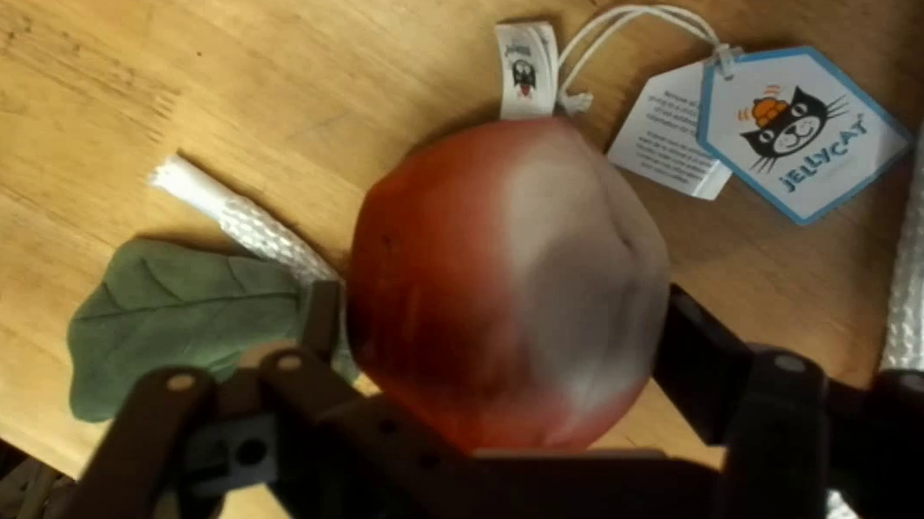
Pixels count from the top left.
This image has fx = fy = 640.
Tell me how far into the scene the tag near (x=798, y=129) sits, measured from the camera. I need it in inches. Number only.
6.2
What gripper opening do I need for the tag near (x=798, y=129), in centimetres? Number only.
4.4
